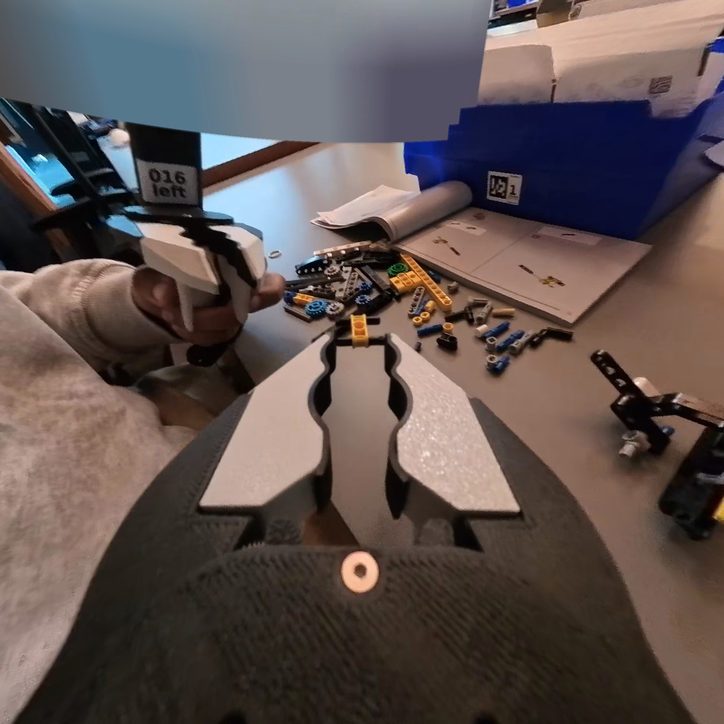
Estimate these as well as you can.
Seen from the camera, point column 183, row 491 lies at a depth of 6.6 centimetres.
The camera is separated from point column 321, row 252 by 35.5 centimetres.
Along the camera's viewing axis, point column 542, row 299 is 23.7 centimetres out.
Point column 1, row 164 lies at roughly 120.0 centimetres from the camera.
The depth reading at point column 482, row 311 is 24.0 centimetres.
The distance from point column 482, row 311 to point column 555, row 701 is 22.9 centimetres.
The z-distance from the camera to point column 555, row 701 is 3.8 centimetres.
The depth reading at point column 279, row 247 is 40.4 centimetres.
